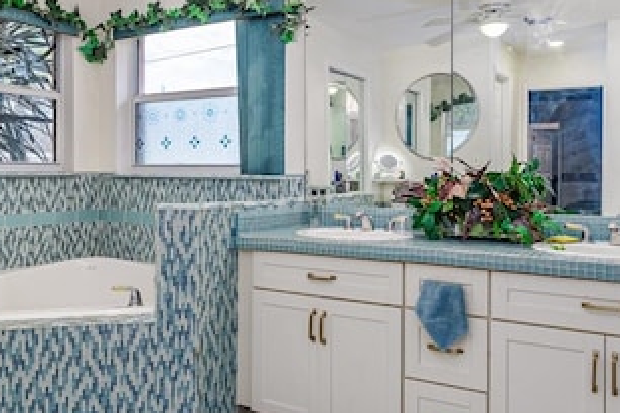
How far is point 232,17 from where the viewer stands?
10.6 ft

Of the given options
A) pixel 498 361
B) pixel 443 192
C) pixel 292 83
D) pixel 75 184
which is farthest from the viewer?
pixel 75 184

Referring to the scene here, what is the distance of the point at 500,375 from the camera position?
6.55 feet

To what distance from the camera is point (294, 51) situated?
312 centimetres

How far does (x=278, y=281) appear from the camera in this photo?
254 cm

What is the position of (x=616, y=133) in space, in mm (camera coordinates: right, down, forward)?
(1239, -295, 2281)

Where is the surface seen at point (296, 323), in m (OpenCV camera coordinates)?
(-0.05, 0.50, 2.49)

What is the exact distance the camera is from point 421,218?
2522mm

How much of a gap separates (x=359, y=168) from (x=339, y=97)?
0.39 metres

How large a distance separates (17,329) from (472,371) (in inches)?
68.0

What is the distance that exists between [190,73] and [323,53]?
1043mm

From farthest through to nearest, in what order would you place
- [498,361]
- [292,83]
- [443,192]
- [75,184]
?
[75,184]
[292,83]
[443,192]
[498,361]

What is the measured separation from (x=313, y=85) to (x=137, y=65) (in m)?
1.43

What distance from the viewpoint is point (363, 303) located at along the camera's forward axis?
2300 millimetres

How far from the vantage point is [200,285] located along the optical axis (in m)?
2.48

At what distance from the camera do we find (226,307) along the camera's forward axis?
2.61 meters

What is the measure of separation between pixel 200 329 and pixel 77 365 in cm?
49

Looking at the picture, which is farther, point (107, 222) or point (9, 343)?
point (107, 222)

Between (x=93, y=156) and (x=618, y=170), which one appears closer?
(x=618, y=170)

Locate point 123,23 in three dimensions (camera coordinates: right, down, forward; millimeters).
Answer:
(-1184, -1174, 3659)

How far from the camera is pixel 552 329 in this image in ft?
6.20

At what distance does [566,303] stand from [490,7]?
4.59 ft

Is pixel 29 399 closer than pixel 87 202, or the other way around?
pixel 29 399
